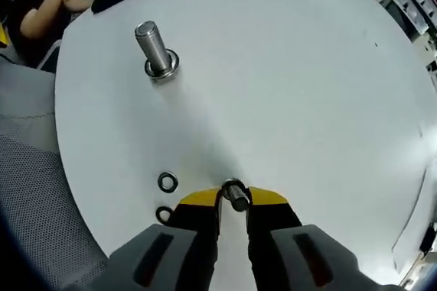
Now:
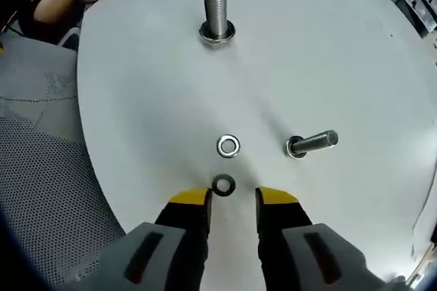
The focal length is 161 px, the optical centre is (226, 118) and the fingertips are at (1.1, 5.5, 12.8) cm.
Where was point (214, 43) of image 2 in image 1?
[159, 79]
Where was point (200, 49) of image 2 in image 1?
[148, 83]
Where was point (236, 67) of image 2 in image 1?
[188, 95]
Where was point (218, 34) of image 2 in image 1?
[163, 69]
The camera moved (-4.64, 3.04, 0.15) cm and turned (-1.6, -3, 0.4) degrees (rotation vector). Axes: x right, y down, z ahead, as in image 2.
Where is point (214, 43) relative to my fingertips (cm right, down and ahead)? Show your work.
Match in image 1: (159, 79)
Lens distortion: too large to triangulate
Depth by eye ≈ 14.6 cm
Right of the camera ≈ -1.1 cm
Down from the camera ≈ -7.4 cm
Offset = (right, down, depth) - fingertips = (-1.1, -7.4, 14.6) - (1.1, 5.5, 12.8) = (-2.2, -12.9, 1.8) cm
Is that point where the fingertips would close? no
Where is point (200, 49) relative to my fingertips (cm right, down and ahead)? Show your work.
Match in image 1: (148, 83)
Lens distortion: too large to triangulate
Depth by eye ≈ 15.8 cm
Right of the camera ≈ -2.7 cm
Down from the camera ≈ -7.3 cm
Offset = (right, down, depth) - fingertips = (-2.7, -7.3, 15.8) - (1.1, 5.5, 12.8) = (-3.8, -12.8, 3.0) cm
Is that point where the fingertips would close? no
